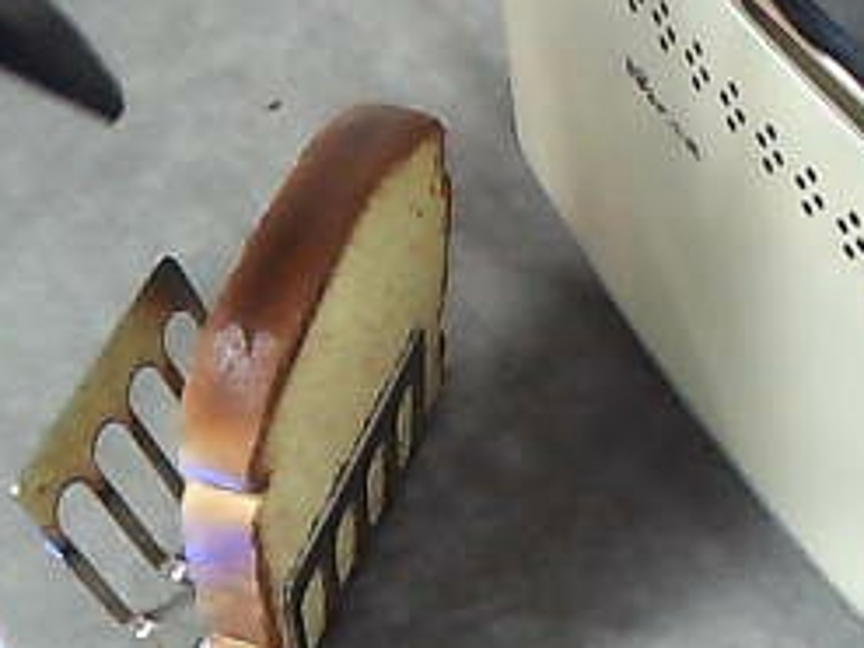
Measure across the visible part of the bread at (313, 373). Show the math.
Physical span ≈ 12.3 cm
Opposite edges: (209, 629), (419, 117)
Apparent span = √((419 - 209)² + (629 - 117)²) = 553 px
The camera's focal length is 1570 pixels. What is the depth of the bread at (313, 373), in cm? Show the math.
Distance from the camera = focal length × physical span / apparent span = 1570 × 12.3 / 553 = 34.9 cm
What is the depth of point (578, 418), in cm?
45.3
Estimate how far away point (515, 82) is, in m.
0.45
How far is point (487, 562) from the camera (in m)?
0.43
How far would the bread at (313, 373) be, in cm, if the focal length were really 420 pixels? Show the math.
Distance from the camera = focal length × physical span / apparent span = 420 × 12.3 / 553 = 9.3 cm
